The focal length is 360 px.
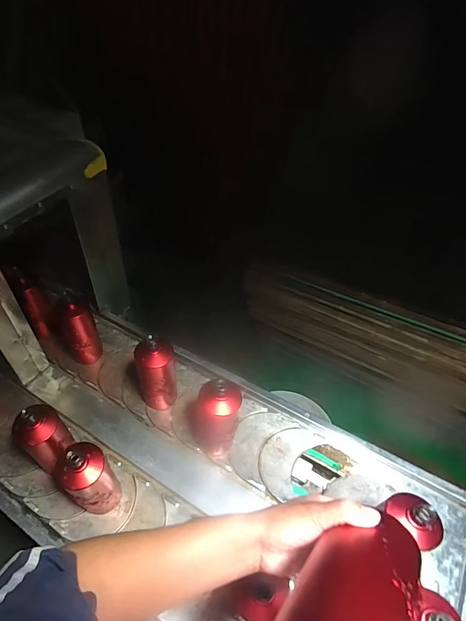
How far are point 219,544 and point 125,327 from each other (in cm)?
77.5

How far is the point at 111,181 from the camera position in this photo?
152.4cm

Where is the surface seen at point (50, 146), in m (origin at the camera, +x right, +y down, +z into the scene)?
(-0.361, -0.313, 0.711)

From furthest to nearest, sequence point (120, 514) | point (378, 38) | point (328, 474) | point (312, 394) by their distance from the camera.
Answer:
point (312, 394), point (378, 38), point (328, 474), point (120, 514)

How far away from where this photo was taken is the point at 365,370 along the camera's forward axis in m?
1.606

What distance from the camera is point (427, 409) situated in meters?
1.543

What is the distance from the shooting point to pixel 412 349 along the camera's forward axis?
4.913 ft

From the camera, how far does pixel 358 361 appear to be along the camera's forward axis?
1.606 metres

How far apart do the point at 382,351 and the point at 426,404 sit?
27.6 centimetres

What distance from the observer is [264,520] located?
33.2cm

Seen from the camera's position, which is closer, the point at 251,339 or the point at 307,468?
the point at 307,468

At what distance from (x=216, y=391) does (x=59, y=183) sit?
1.681 feet

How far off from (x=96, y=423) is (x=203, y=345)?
3.082ft

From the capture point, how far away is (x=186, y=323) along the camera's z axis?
169.4cm

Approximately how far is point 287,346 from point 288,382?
173 millimetres

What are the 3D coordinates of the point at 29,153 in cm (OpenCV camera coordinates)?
(-39.6, -29.6, 69.3)

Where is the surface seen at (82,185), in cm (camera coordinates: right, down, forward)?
(-32.6, -26.0, 77.4)

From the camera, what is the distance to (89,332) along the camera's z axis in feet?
2.755

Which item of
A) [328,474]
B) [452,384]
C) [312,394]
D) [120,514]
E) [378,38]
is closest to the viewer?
[120,514]

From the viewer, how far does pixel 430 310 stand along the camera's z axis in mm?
1437

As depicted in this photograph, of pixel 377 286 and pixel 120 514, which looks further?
pixel 377 286

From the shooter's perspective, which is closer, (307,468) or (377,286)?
(307,468)

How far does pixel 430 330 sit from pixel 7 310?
1.393 meters
